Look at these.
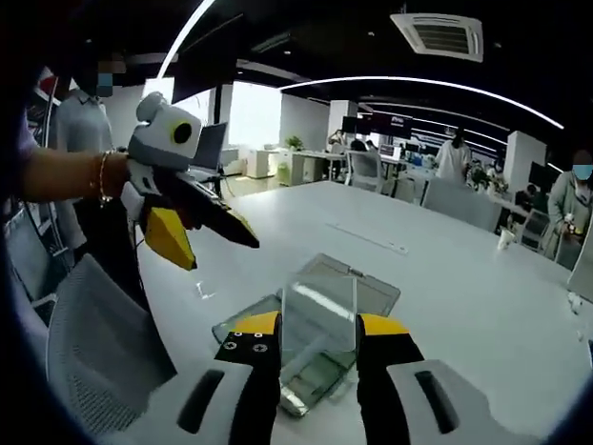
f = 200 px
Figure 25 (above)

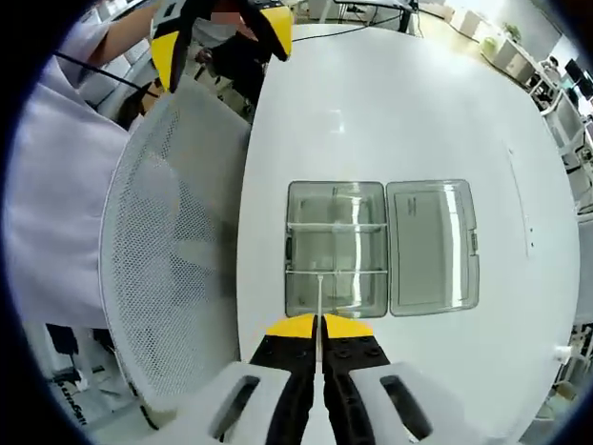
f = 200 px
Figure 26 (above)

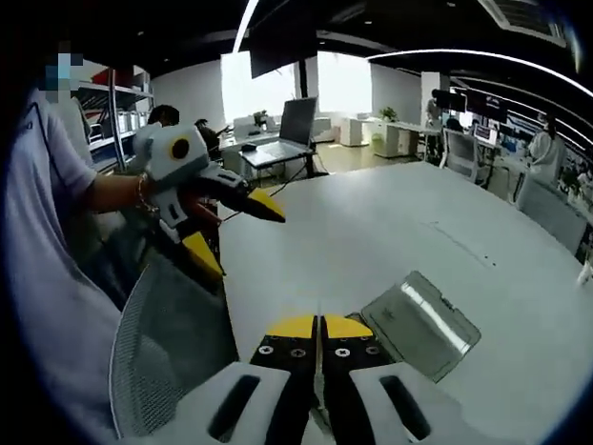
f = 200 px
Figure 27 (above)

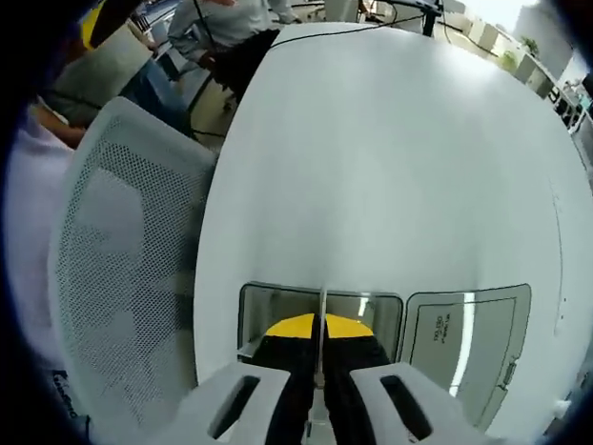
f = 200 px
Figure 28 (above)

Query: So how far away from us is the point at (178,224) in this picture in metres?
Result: It's 0.208 m away.
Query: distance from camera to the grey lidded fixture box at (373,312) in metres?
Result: Somewhere near 0.122 m.
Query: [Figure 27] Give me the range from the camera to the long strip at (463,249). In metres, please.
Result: 0.394 m or so.
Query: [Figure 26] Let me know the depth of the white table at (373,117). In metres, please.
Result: About 0.300 m.
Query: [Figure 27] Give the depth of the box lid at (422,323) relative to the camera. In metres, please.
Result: It's 0.217 m away.
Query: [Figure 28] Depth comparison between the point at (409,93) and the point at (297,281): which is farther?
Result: The point at (409,93), it's more distant.
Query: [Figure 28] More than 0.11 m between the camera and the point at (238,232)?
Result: Yes.
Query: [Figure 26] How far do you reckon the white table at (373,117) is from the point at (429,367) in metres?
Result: Around 0.432 m, point to point.
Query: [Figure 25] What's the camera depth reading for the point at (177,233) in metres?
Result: About 0.123 m.
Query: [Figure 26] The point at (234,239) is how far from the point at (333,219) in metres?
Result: Just about 0.155 m.
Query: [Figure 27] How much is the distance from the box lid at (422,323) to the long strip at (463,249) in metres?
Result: Estimated: 0.328 m.
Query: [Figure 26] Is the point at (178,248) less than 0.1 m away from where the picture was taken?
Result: No.
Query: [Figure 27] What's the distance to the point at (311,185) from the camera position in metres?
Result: I'd estimate 0.791 m.
